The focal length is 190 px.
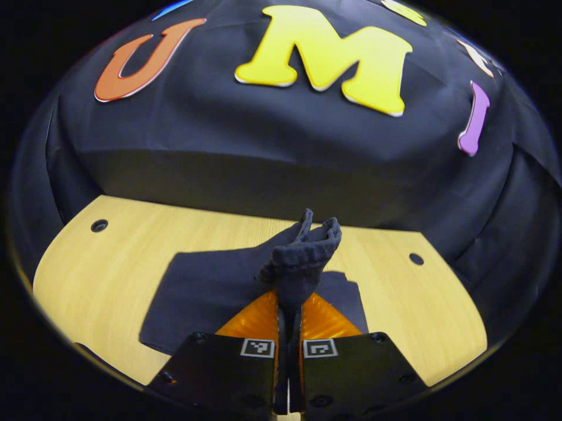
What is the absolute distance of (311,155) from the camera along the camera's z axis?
0.344m

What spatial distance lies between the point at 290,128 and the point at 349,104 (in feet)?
0.411

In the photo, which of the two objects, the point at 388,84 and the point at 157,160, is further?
the point at 157,160

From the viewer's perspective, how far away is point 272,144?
0.334 meters

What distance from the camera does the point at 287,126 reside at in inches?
12.33

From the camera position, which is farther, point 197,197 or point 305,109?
point 197,197

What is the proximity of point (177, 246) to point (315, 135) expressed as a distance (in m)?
0.399

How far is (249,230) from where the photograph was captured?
17.66 inches

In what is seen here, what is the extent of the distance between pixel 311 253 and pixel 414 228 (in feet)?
1.813

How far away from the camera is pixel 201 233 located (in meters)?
0.433

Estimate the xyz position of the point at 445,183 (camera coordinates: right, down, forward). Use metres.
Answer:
(0.450, -0.091, 0.365)

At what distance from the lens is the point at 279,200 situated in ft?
1.367

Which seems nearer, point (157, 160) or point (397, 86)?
point (397, 86)

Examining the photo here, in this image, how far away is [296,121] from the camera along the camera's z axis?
1.007 feet

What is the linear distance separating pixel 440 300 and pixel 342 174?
453 millimetres

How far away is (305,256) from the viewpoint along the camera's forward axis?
105 millimetres

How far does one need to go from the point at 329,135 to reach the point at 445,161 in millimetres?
330

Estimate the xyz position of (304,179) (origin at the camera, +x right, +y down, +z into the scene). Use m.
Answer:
(0.048, -0.073, 0.378)

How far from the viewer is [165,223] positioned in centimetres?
43.7

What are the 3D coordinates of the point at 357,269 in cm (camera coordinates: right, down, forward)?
(18.1, 15.8, 39.6)

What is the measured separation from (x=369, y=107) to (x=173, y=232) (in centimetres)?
54.3
